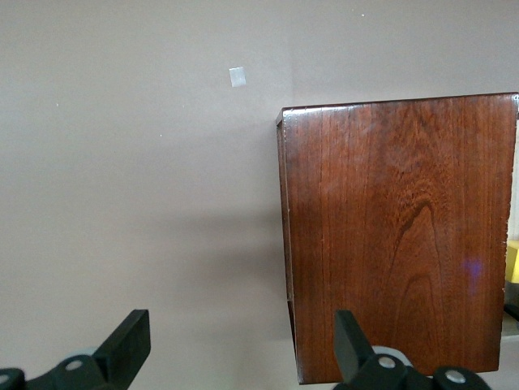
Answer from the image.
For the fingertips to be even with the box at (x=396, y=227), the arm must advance 19.9 cm.
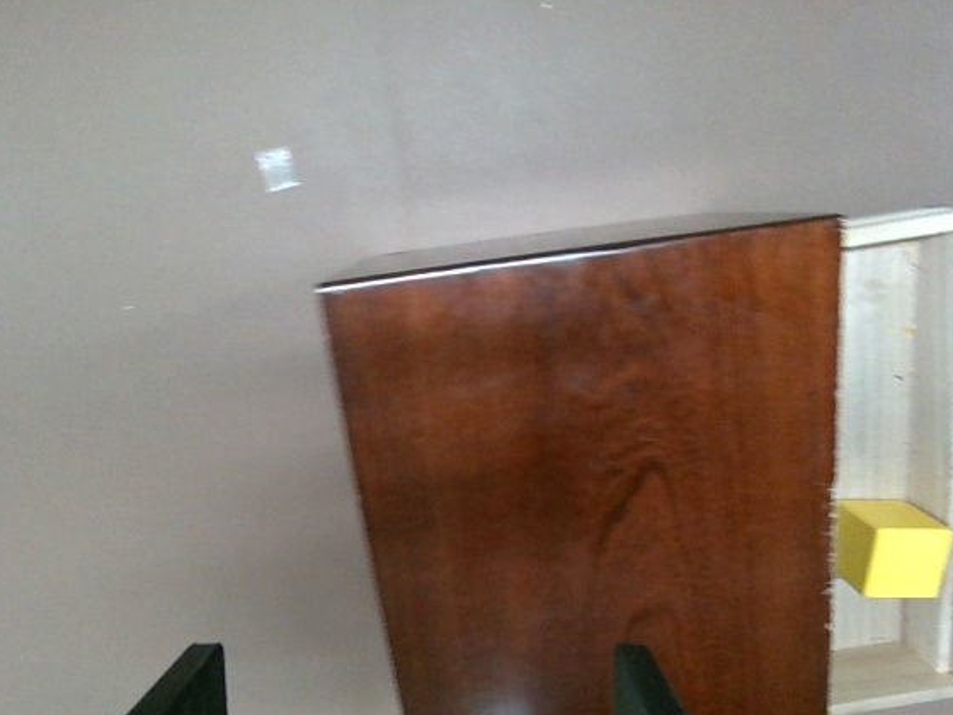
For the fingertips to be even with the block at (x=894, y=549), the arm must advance 23.9 cm.
